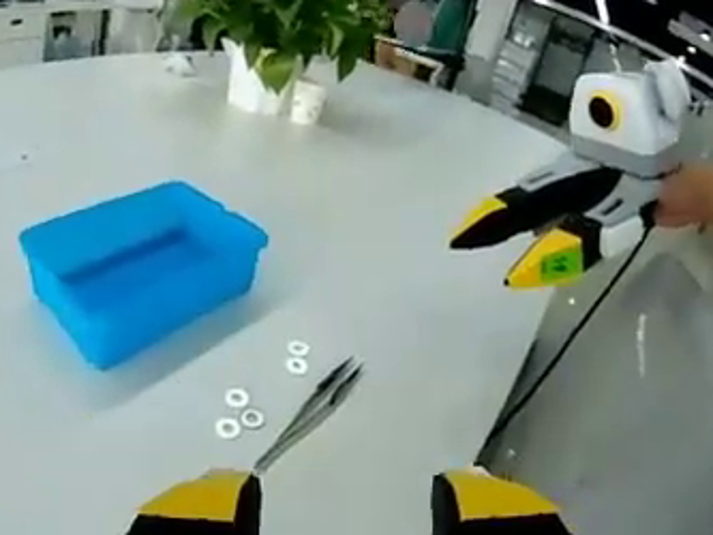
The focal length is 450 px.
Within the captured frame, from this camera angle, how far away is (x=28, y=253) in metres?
0.254

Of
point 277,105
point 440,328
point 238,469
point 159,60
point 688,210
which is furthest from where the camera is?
point 159,60

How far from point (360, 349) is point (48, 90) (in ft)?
2.566

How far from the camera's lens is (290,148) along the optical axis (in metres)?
0.683

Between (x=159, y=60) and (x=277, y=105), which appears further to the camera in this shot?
(x=159, y=60)

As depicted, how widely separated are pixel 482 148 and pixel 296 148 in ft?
1.841

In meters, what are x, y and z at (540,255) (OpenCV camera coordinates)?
(0.106, -0.007, 0.245)

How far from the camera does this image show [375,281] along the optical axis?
1.440 feet

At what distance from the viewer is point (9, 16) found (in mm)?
1644

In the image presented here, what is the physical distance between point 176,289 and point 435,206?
43.6 cm

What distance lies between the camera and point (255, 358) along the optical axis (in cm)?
31.4

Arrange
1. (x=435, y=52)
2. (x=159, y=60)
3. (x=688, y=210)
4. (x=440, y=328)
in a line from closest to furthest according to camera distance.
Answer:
(x=688, y=210)
(x=440, y=328)
(x=159, y=60)
(x=435, y=52)

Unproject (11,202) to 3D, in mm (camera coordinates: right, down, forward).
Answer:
(-361, -70, 371)

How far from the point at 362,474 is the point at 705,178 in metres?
0.320

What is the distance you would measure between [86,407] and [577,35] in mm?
6323

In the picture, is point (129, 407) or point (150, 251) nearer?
point (129, 407)

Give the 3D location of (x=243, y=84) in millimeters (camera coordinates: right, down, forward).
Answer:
(-212, -345, 785)

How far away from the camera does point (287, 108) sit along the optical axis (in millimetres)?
815

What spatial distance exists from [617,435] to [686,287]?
0.139 metres

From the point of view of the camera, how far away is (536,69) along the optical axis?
529.2cm

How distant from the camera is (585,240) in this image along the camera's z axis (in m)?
0.244

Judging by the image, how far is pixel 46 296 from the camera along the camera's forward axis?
268 mm

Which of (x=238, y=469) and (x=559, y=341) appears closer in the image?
(x=238, y=469)
